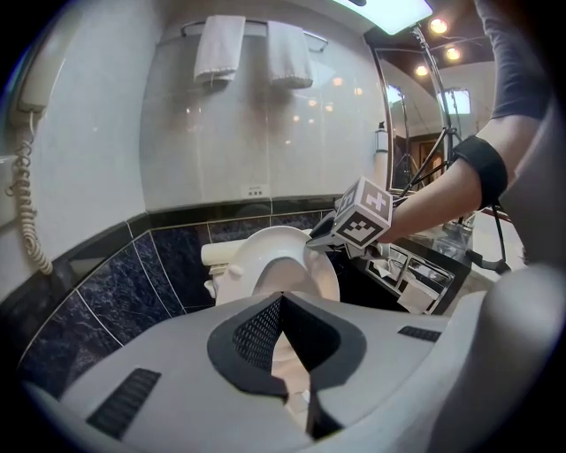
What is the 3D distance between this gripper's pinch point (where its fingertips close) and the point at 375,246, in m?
0.21

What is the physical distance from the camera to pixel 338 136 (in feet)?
1.61

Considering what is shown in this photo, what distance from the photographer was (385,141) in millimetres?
503

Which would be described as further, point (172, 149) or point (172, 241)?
point (172, 241)

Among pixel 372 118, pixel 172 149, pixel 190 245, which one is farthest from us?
pixel 372 118

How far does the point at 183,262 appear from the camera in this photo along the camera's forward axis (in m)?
0.45

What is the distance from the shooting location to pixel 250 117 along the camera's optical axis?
14.82 inches

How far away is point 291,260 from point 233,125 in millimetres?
457

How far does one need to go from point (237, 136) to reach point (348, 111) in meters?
0.52

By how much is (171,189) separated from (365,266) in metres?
0.81

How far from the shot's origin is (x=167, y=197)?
14.58 inches

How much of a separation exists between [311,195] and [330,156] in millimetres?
187

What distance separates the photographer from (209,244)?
0.43 m

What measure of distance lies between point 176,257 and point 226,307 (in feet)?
1.72

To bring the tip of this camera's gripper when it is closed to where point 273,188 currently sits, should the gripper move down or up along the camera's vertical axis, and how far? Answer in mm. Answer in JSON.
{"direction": "up", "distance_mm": 187}

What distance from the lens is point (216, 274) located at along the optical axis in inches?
15.17

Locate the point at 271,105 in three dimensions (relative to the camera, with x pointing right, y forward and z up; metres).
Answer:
(-0.031, 0.382, 0.422)

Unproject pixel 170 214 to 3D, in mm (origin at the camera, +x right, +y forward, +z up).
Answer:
(-383, 386, 35)

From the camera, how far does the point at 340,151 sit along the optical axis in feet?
1.69

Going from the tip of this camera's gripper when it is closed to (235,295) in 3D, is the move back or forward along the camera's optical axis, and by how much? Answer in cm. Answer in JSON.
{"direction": "forward", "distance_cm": 18.9}

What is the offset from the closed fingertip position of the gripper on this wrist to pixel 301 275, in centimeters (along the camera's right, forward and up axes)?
(4.5, 22.2, -7.9)

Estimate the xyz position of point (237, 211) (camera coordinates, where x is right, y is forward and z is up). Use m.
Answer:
(-0.154, 0.460, 0.048)

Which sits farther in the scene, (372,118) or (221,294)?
(372,118)

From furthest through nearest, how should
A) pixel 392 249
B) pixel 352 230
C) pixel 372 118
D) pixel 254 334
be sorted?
pixel 372 118
pixel 392 249
pixel 352 230
pixel 254 334

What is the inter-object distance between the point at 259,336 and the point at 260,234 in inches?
10.11

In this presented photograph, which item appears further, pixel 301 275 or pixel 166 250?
pixel 166 250

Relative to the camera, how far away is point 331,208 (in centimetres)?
58.4
